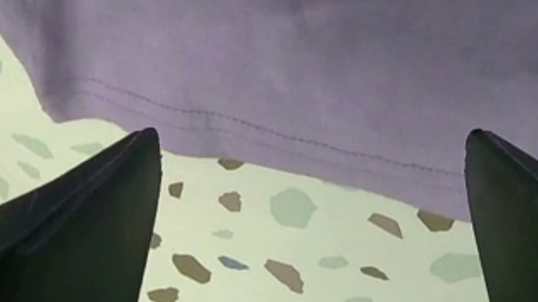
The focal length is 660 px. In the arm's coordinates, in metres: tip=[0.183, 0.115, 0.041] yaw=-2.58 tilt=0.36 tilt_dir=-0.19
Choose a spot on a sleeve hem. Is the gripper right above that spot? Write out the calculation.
Sleeve hem: at (321, 156)
Spot straight below the gripper: (347, 56)
Gap right in the picture ≈ -0.008 m
Gap up in the picture ≈ -0.040 m
Picture right, in the arm's axes = (cos(yaw), sin(yaw)) = (cos(-2.58), sin(-2.58)) = (-0.846, -0.533)
Picture up, in the arm's axes = (-sin(yaw), cos(yaw)) = (0.533, -0.846)
Move = gap right * picture right + gap up * picture up = -0.008 * (-0.846, -0.533) + (-0.040) * (0.533, -0.846) = (-0.015, 0.038) m
Target = tip + move = (0.183, 0.115) + (-0.015, 0.038) = (0.168, 0.153) m
Distance to move = sqrt((-0.015)^2 + 0.038^2) = 0.041 m
Lined up (within 0.02 m)? 0.041 >= 0.02, so no
